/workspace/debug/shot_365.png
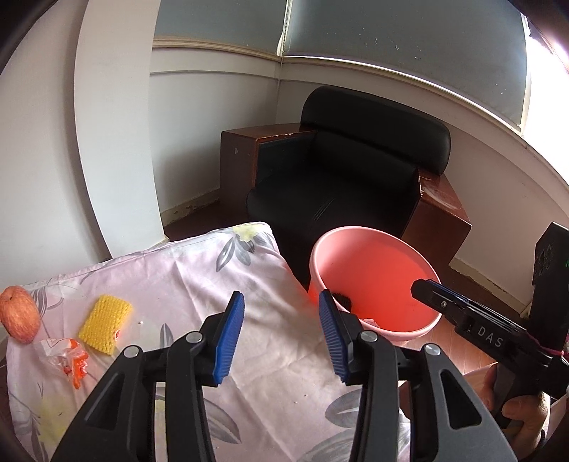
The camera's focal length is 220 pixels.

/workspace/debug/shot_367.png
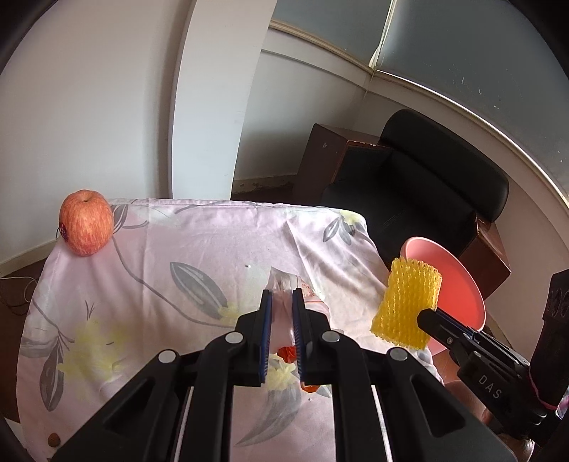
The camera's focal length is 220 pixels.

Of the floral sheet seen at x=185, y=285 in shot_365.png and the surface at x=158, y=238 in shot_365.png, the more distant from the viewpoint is the surface at x=158, y=238 in shot_365.png.
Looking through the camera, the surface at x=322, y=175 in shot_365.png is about 994 millimeters away.
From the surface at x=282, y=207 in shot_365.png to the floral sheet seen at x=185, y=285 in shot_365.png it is 512 millimeters.
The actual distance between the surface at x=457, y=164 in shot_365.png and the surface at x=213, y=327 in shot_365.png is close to 1321 millimeters.
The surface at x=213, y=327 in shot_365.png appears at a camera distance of 86 millimeters.
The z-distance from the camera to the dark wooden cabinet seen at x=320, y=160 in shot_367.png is 822 millimeters.
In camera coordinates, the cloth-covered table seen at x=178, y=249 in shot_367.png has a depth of 255 millimeters.
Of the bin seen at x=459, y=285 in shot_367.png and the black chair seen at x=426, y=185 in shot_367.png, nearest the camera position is the bin.
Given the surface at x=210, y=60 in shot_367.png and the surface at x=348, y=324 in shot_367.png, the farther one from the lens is the surface at x=210, y=60 in shot_367.png.
